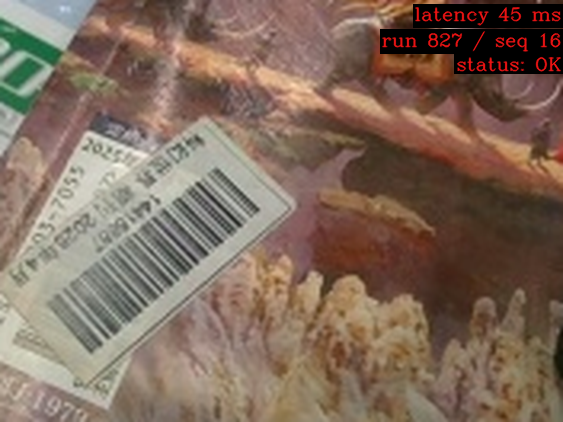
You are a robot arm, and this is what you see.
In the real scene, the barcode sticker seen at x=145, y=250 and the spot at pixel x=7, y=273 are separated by 17 mm, point to point.
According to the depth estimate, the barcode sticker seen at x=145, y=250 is 88 mm from the camera.
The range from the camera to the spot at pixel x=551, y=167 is 109 mm.
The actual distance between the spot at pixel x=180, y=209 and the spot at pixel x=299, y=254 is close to 17 mm.
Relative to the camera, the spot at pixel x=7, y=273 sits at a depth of 82 mm.
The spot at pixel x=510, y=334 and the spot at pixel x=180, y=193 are 46 mm apart.
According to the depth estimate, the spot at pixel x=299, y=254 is 93 mm from the camera.
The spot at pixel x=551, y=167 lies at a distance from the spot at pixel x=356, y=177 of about 30 mm.
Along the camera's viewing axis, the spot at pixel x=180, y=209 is 91 mm out.
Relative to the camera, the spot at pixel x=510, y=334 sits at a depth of 94 mm.
